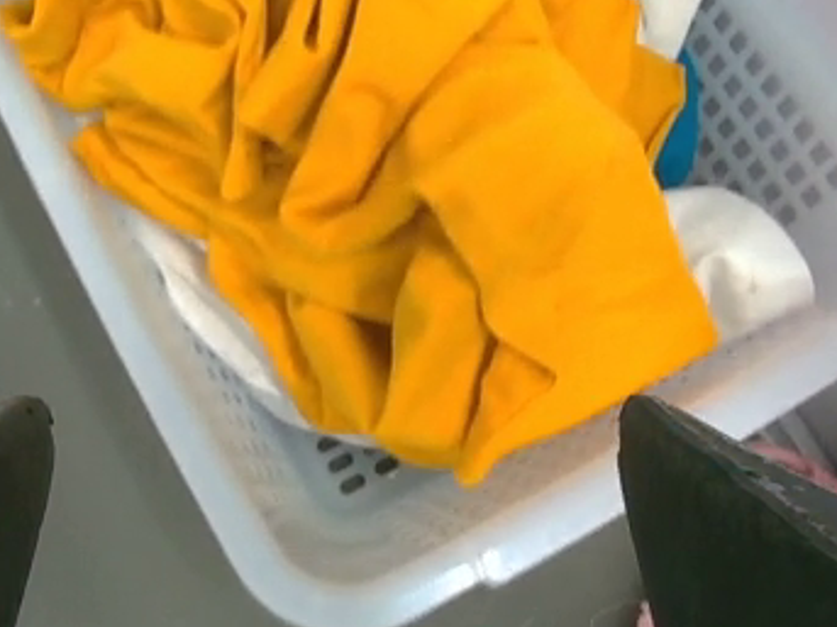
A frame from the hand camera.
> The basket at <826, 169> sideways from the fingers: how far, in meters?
Estimate: 0.175 m to the right.
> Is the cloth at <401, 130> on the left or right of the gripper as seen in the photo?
The cloth at <401, 130>? right.
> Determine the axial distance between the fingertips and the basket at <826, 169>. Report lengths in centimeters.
17.4 cm forward.
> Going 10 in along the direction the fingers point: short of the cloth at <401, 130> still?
Nope
